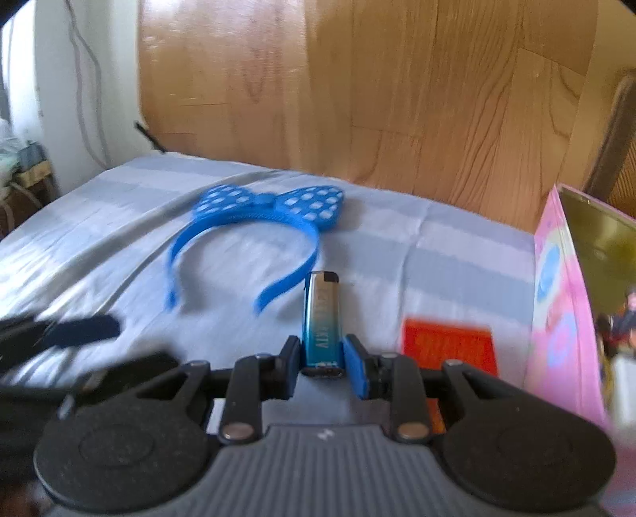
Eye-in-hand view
The distance from the camera to point (398,273) is 22.6 cm.
Seen from the camera, point (527,206) lies at a depth of 29.7 cm.
distance from point (97,257) to point (398,273) is roughly 28.0 cm
The distance between the lens and point (104,110) is 44.2 cm.
Seen from the camera, point (125,129) lies at a depth of 46.2 cm.
The distance between the lens and point (380,81) is 27.4 cm.
The picture puts point (214,234) at a depth of 26.2 cm.
